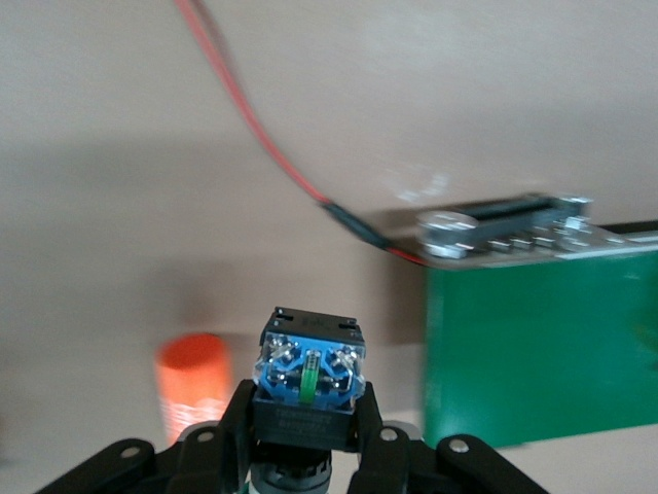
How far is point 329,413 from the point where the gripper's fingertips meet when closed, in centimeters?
3.9

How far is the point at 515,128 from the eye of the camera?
0.278 m

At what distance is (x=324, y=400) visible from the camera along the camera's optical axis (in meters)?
0.131

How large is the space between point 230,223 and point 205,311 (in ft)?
0.238

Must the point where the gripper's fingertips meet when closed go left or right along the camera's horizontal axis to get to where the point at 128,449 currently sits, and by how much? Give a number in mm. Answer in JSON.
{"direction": "left", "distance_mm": 45}

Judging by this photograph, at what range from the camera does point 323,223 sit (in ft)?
0.936

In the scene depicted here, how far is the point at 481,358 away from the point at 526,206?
0.345 feet

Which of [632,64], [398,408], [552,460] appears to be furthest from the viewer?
[552,460]

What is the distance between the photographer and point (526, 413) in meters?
0.282

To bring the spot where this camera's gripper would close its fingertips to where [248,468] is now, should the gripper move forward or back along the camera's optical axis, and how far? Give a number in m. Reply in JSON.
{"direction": "back", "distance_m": 0.025}

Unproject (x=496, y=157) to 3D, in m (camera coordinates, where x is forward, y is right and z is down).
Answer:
(0.284, 0.117, -0.067)

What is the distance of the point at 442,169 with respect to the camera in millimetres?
282

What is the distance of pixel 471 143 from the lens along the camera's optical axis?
0.278 m

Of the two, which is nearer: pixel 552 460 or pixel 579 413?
pixel 579 413

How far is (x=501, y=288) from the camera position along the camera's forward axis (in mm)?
243

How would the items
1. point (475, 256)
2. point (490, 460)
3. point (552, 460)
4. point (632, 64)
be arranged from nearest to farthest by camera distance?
point (490, 460) → point (475, 256) → point (632, 64) → point (552, 460)

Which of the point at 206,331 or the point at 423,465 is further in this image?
the point at 206,331

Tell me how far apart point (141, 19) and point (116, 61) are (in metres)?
0.028

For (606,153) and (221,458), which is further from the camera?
(606,153)

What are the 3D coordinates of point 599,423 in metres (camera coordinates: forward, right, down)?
(0.295, 0.200, 0.128)

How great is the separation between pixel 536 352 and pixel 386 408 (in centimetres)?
14.8

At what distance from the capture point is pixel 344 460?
37.3 centimetres

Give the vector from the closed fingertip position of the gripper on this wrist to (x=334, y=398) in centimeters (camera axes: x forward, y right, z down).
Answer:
(-3.3, 1.1, -1.4)

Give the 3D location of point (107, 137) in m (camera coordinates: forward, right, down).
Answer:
(0.246, -0.140, -0.071)

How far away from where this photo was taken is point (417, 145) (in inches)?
10.78

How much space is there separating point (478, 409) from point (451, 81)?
223 mm

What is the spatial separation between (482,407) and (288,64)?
0.857ft
